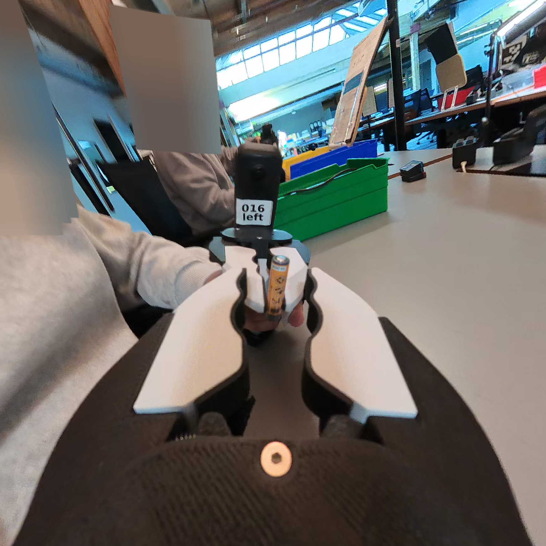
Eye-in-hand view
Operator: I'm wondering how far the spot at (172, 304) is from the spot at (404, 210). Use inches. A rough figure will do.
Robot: 18 in or so.
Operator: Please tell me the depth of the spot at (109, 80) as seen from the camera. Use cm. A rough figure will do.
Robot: Close to 484 cm.
